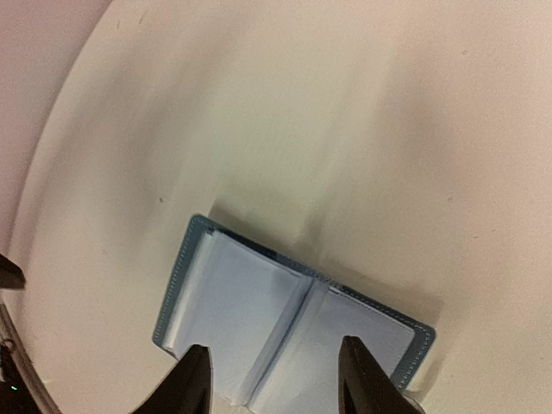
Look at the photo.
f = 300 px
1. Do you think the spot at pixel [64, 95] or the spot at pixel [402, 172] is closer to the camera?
spot at pixel [402, 172]
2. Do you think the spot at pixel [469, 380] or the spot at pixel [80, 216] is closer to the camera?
spot at pixel [469, 380]
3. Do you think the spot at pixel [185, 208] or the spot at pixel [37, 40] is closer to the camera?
spot at pixel [185, 208]
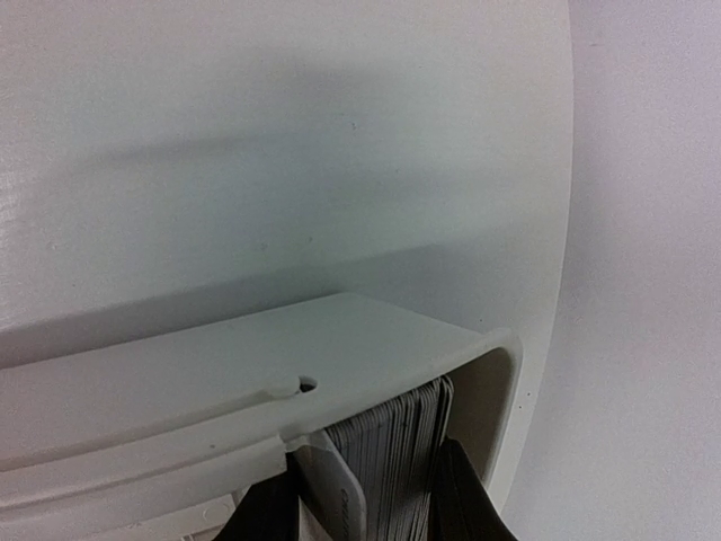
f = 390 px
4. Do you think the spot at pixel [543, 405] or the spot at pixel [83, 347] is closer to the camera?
spot at pixel [83, 347]
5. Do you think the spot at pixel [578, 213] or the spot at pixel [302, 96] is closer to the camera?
spot at pixel [302, 96]
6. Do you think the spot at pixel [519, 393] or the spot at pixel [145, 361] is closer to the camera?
spot at pixel [145, 361]
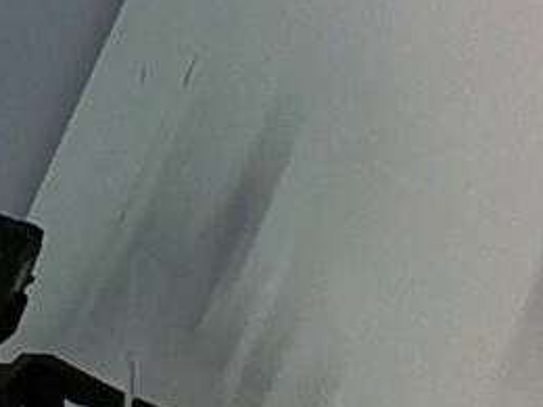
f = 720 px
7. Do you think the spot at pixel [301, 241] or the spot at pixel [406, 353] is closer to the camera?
spot at pixel [406, 353]
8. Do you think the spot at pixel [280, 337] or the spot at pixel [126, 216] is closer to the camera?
spot at pixel [280, 337]
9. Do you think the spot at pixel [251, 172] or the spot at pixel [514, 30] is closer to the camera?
spot at pixel [514, 30]
